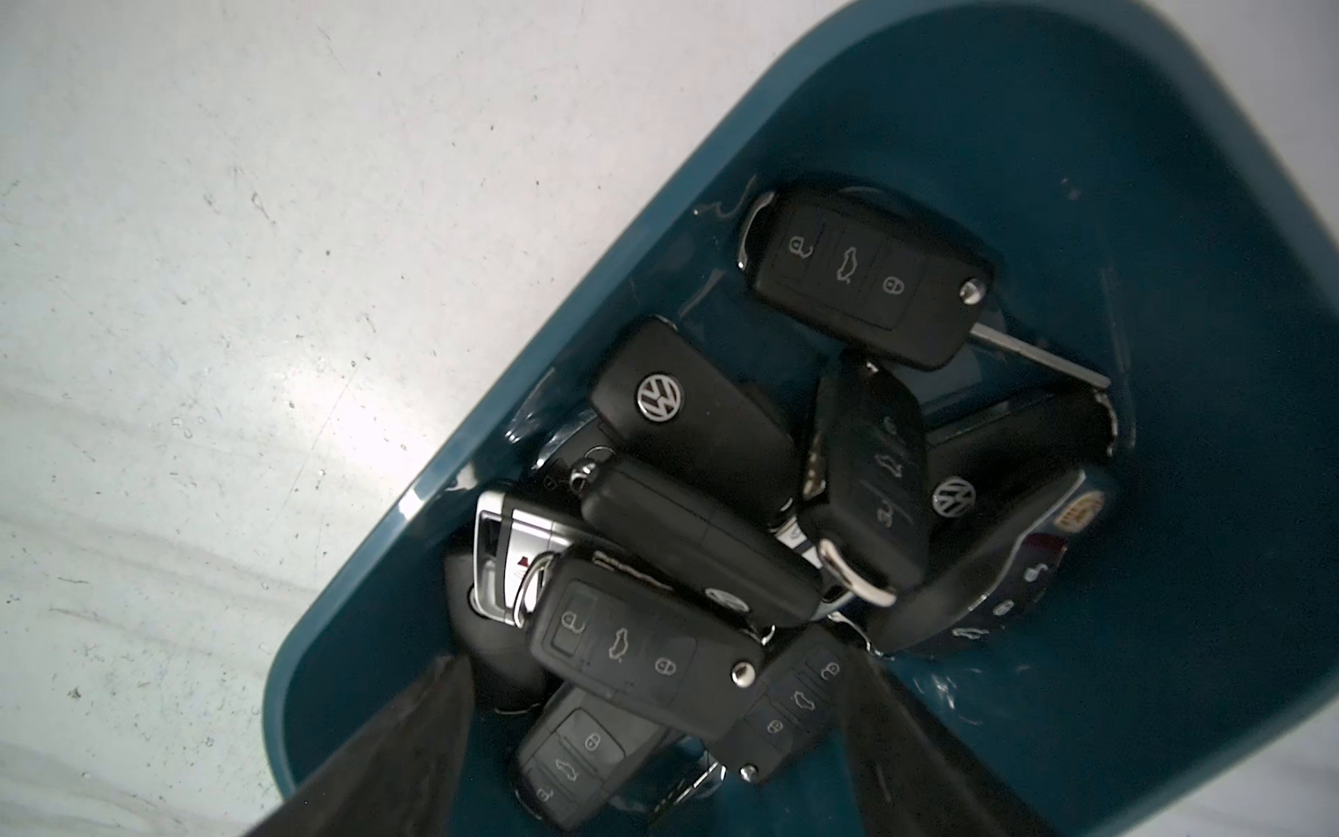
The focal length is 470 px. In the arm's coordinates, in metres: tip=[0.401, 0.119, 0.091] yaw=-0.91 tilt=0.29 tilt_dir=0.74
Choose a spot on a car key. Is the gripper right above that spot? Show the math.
Car key: pixel (646, 646)
Going straight down, the gripper lands at: (656, 612)
Gap right in the image: about -0.003 m
Gap up in the image: about -0.009 m
Image right, in the arm's axes = (cos(yaw), sin(yaw)) = (cos(-0.91), sin(-0.91)) = (0.614, -0.790)
Image up, in the arm's axes = (-sin(yaw), cos(yaw)) = (0.790, 0.614)
Move = gap right * image right + gap up * image up = -0.003 * (0.614, -0.790) + (-0.009) * (0.790, 0.614) = (-0.009, -0.003) m
New position = tip + move = (0.401, 0.119) + (-0.009, -0.003) = (0.392, 0.116) m
Distance to move = sqrt((-0.009)^2 + (-0.003)^2) = 0.009 m
Lined up (within 0.02 m)? 0.009 < 0.02, so yes
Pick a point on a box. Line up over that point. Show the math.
Box: pixel (1159, 217)
Going straight down, the gripper lands at: (656, 612)
Gap right in the image: about 0.099 m
Gap up in the image: about 0.088 m
Image right, in the arm's axes = (cos(yaw), sin(yaw)) = (cos(-0.91), sin(-0.91)) = (0.614, -0.790)
Image up, in the arm's axes = (-sin(yaw), cos(yaw)) = (0.790, 0.614)
Move = gap right * image right + gap up * image up = 0.099 * (0.614, -0.790) + 0.088 * (0.790, 0.614) = (0.130, -0.024) m
New position = tip + move = (0.401, 0.119) + (0.130, -0.024) = (0.531, 0.095) m
Distance to move = sqrt(0.130^2 + (-0.024)^2) = 0.132 m
Lined up before the move (within 0.02 m)? 0.132 >= 0.02, so no
